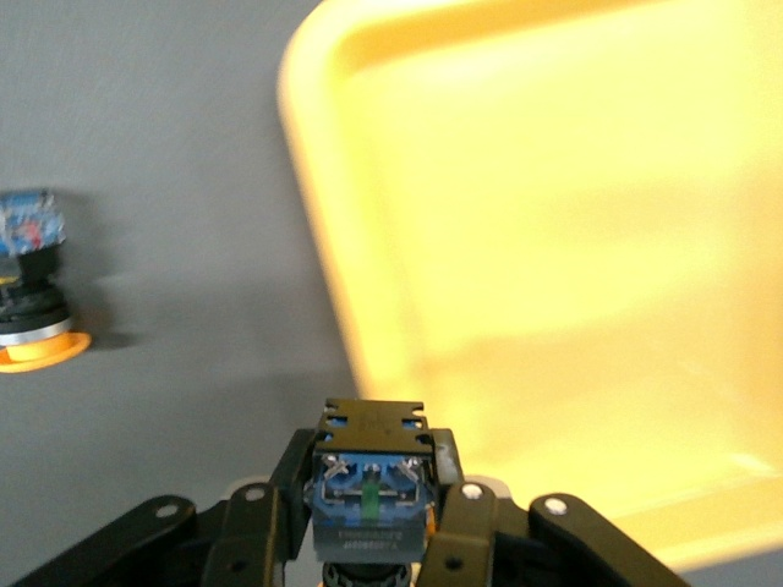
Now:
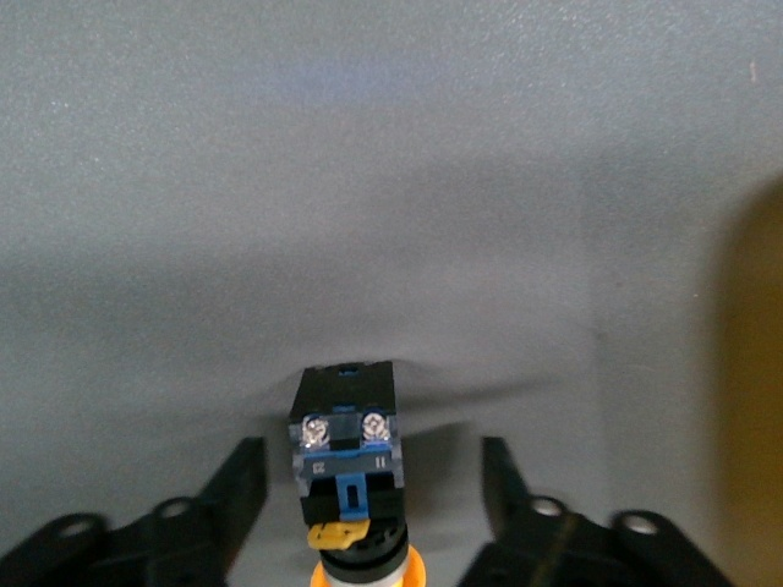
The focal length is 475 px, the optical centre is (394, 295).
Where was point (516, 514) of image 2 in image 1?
on the gripper
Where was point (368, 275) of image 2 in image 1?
[17, 114]
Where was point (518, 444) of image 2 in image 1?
[167, 255]
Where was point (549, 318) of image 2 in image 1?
[167, 150]
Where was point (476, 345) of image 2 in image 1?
[115, 172]
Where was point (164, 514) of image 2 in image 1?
on the gripper
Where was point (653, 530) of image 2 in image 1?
on the gripper
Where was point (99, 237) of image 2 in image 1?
out of view
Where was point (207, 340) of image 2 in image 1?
out of view
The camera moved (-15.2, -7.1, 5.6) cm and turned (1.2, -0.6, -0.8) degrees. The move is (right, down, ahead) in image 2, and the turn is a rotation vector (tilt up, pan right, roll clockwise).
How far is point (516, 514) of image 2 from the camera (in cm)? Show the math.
Same point in image 1: it moves with the camera, so can't triangulate
Depth ≈ 10.8 cm
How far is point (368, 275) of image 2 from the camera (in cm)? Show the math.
Same point in image 1: (17, 114)
Lens distortion: small
Without the rotation = (17, 114) rotated by (-1.2, 0.6, 0.8) degrees = (30, 122)
Shift in x = 30 - 368 = -338 px
Pixels from centre = 30 - 394 = -364 px
Depth = (focal length · move right - pixels from centre · move ahead) / shift = (475 · (-15.2) - (-364) · 5.6) / (-338) = (-7220 - (-2038.4)) / (-338) = -5181.6 / (-338) = 15.3 cm
